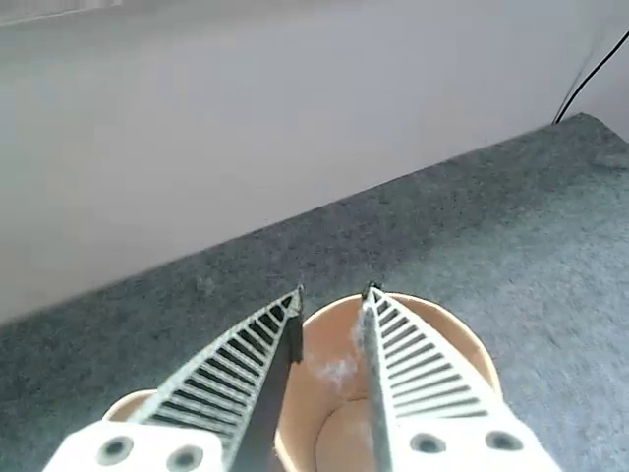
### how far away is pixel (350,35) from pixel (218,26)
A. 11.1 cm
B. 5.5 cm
A

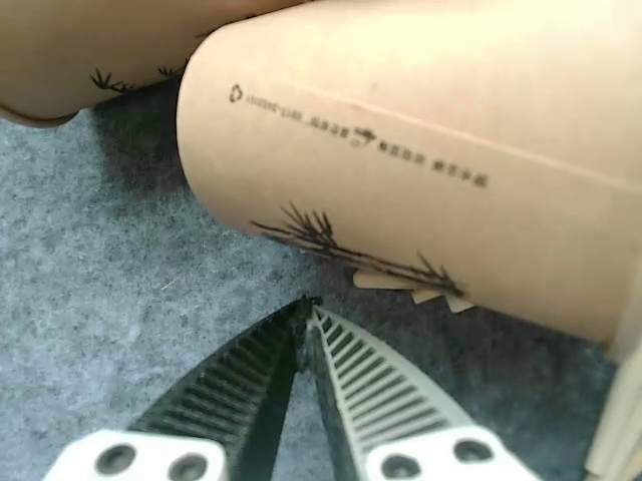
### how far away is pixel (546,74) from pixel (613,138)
1.4 cm

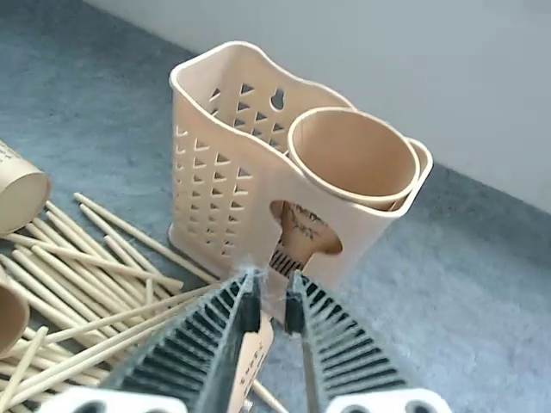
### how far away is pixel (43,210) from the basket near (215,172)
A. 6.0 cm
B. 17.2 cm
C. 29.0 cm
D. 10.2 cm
B

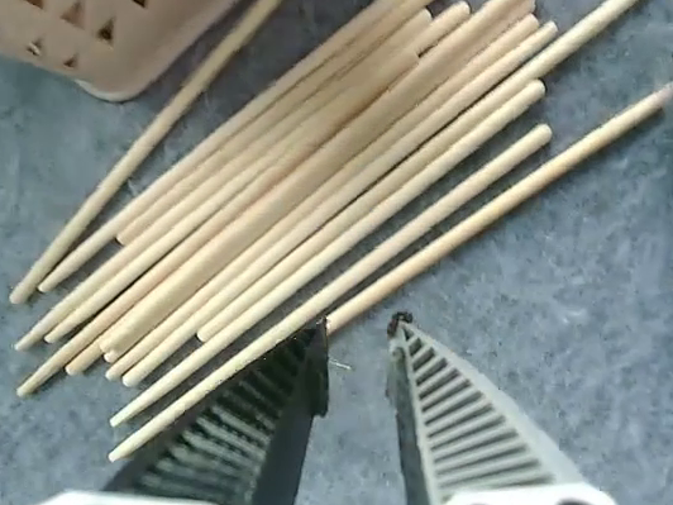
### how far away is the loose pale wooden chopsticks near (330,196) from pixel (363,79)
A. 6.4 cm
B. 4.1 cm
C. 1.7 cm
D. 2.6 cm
B

